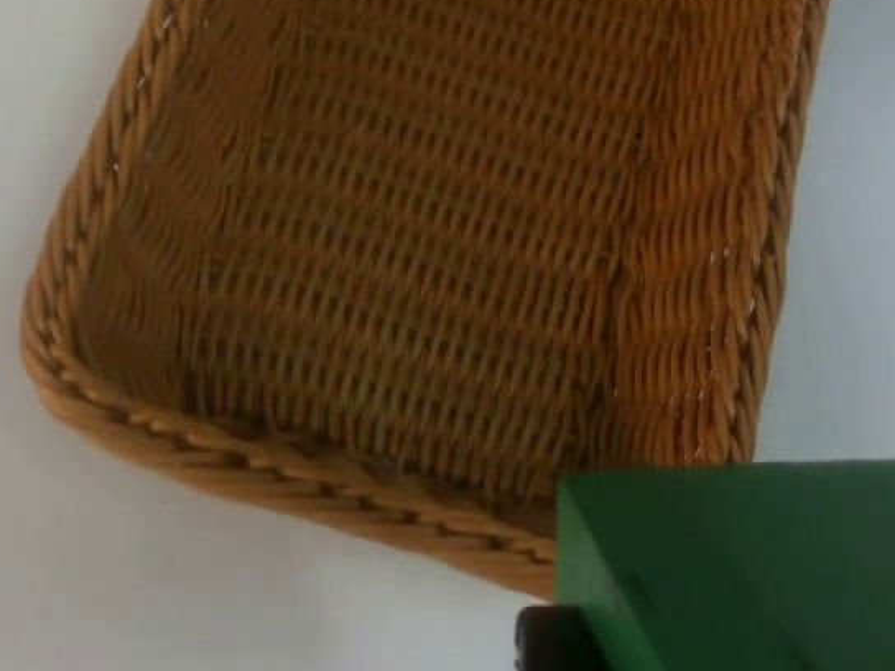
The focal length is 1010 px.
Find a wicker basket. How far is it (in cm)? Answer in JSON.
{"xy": [403, 255], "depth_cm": 33.7}
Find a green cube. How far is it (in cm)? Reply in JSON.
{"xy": [747, 596], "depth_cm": 9.6}
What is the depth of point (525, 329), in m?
0.335
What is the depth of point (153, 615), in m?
0.299
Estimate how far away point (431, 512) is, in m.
0.254
